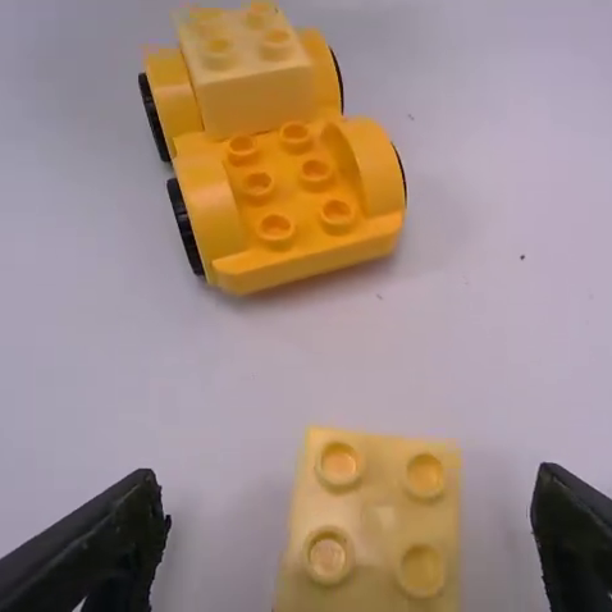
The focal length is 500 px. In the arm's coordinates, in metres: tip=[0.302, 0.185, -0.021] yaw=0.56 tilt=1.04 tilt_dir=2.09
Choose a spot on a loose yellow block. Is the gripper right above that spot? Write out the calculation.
Loose yellow block: pixel (375, 515)
Where the gripper would land: (348, 494)
Error right in the image ≈ 0.005 m
Error up in the image ≈ -0.005 m
Image right, in the arm's axes = (cos(yaw), sin(yaw)) = (cos(0.56), sin(0.56)) = (0.847, 0.531)
Image up, in the arm's axes = (-sin(yaw), cos(yaw)) = (-0.531, 0.847)
Move = error right × image right + error up × image up = 0.005 × (0.847, 0.531) + (-0.005) × (-0.531, 0.847) = (0.007, -0.002) m
New position = tip + move = (0.302, 0.185) + (0.007, -0.002) = (0.309, 0.183) m
Length of the move = √(0.007² + (-0.002)²) = 0.007 m
Lined up (within 0.02 m)? 0.007 < 0.02, so yes
